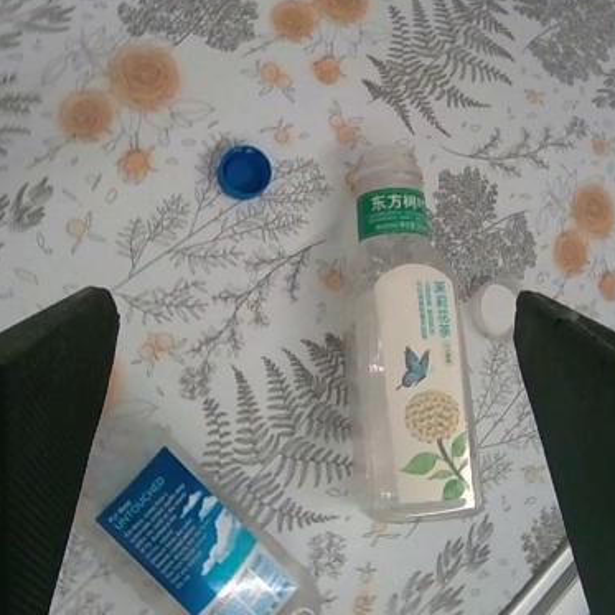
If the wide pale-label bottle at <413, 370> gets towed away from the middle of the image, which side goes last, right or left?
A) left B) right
A
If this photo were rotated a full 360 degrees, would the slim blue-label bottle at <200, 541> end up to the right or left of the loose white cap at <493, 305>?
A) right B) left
B
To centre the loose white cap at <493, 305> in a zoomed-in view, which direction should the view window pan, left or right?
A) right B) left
A
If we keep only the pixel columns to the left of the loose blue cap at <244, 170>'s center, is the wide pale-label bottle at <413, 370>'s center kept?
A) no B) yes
A
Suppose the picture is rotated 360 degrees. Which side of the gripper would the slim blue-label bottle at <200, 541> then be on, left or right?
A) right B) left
B
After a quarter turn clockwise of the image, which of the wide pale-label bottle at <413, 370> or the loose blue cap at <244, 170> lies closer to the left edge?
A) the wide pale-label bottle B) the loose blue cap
A
